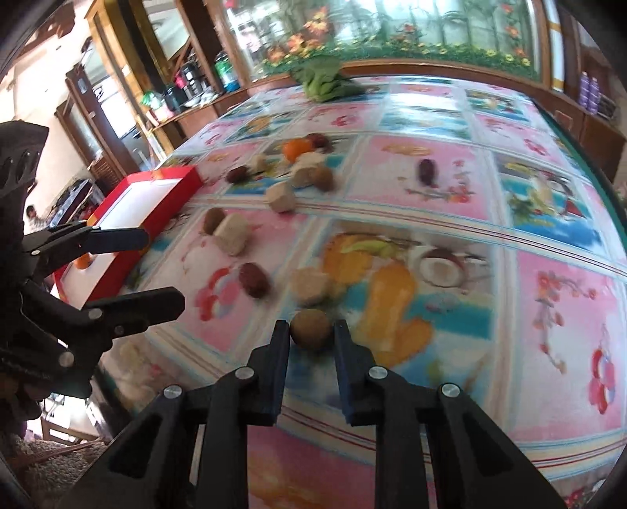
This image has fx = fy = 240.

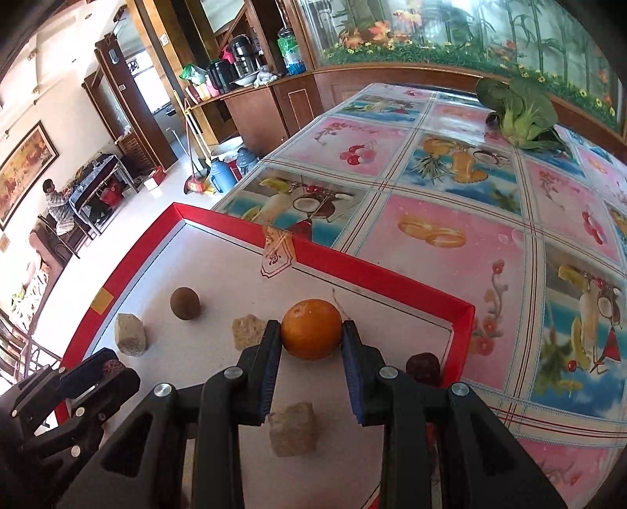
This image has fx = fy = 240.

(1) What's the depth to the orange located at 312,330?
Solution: 10.7 cm, roughly.
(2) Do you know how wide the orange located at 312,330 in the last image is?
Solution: 2.9 cm, roughly.
